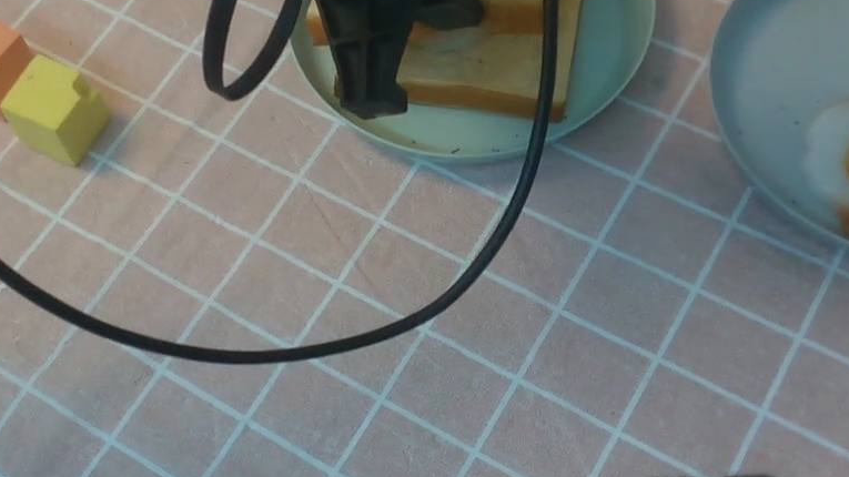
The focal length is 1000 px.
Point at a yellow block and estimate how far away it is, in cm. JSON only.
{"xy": [51, 107], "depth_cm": 50.2}
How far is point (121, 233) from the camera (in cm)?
51.0
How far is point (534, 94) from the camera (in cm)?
49.2
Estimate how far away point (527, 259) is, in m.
0.481
